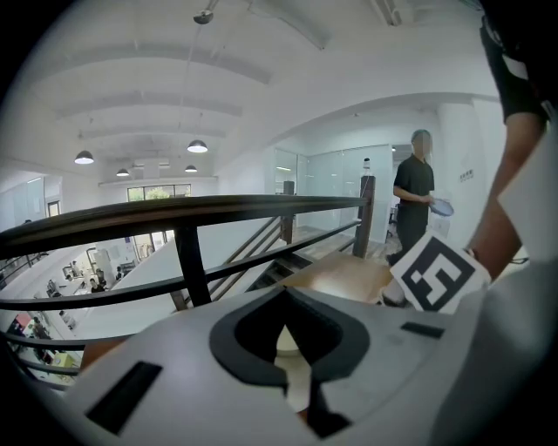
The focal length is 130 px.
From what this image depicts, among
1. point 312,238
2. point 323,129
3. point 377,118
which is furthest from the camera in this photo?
point 323,129

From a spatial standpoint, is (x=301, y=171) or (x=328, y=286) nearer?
(x=328, y=286)

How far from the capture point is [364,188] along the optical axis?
1.364m

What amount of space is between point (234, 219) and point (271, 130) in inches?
109.39

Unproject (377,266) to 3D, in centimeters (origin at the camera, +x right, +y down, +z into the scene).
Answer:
(44.0, 20.1, 49.9)

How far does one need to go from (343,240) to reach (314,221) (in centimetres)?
141.2

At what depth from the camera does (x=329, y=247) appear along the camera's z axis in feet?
9.072

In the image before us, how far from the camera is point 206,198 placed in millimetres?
302

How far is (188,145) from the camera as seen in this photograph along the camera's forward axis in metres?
2.699

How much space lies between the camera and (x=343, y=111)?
134.9cm

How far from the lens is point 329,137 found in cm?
336.4

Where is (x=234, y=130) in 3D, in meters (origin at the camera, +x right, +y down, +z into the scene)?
(-1.501, -3.057, 3.685)

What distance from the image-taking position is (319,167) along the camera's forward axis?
3.943 meters

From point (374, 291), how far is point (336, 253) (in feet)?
1.021

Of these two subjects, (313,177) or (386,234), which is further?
(313,177)

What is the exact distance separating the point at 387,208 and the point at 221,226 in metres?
3.558

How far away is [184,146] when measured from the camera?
424.3 cm
